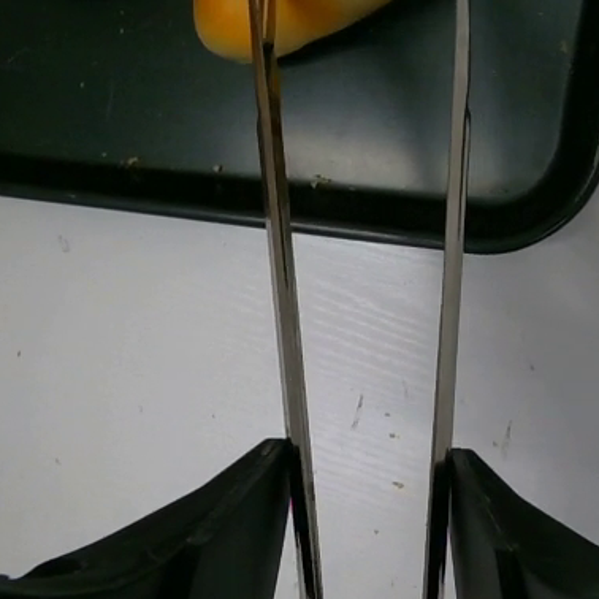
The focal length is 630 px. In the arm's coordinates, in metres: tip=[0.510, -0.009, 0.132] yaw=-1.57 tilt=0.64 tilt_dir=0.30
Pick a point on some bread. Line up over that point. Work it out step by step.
Bread: pixel (305, 22)
Where the gripper would land: (438, 354)
Gap right in the picture: about -0.044 m
Gap up in the picture: about 0.118 m
Picture right, in the arm's axes = (cos(yaw), sin(yaw)) = (cos(-1.57), sin(-1.57)) = (0.001, -1.000)
Picture up, in the arm's axes = (-sin(yaw), cos(yaw)) = (1.000, 0.001)
Move = gap right * picture right + gap up * picture up = -0.044 * (0.001, -1.000) + 0.118 * (1.000, 0.001) = (0.118, 0.044) m
Goal = tip + move = (0.510, -0.009) + (0.118, 0.044) = (0.628, 0.035) m
Length of the move = sqrt(0.118^2 + 0.044^2) = 0.126 m
Already lined up (within 0.02 m)? 0.126 >= 0.02, so no
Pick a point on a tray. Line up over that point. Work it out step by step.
Tray: pixel (68, 102)
Where the gripper would land: (438, 354)
Gap right in the picture: about -0.158 m
Gap up in the picture: about 0.100 m
Picture right, in the arm's axes = (cos(yaw), sin(yaw)) = (cos(-1.57), sin(-1.57)) = (0.001, -1.000)
Picture up, in the arm's axes = (-sin(yaw), cos(yaw)) = (1.000, 0.001)
Move = gap right * picture right + gap up * picture up = -0.158 * (0.001, -1.000) + 0.100 * (1.000, 0.001) = (0.100, 0.158) m
Goal = tip + move = (0.510, -0.009) + (0.100, 0.158) = (0.610, 0.149) m
Length of the move = sqrt(0.100^2 + 0.158^2) = 0.187 m
Already lined up (within 0.02 m)? 0.187 >= 0.02, so no
